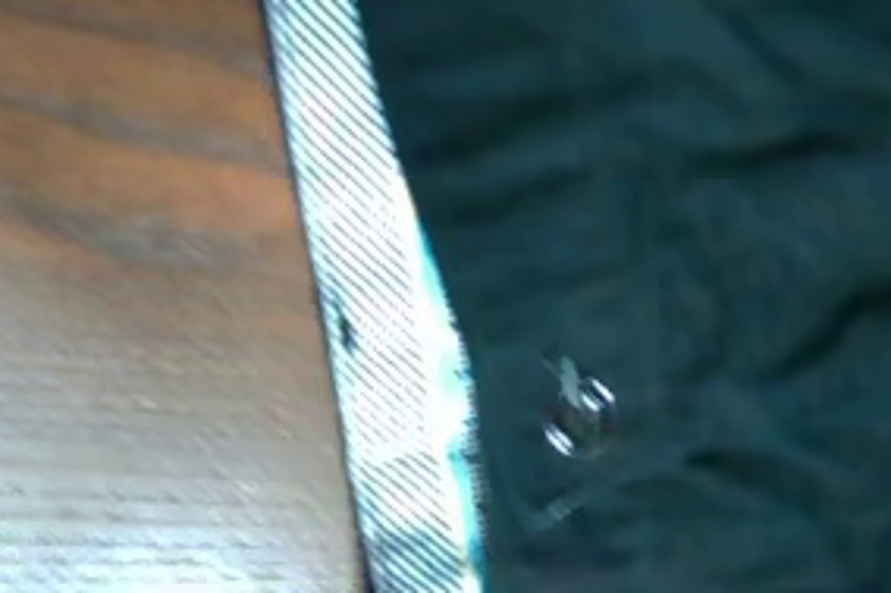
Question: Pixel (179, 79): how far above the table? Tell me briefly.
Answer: It's 0 mm up.

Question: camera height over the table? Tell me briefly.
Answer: The camera is at 184 mm.

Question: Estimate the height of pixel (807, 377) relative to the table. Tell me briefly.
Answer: Its height is 16 mm.

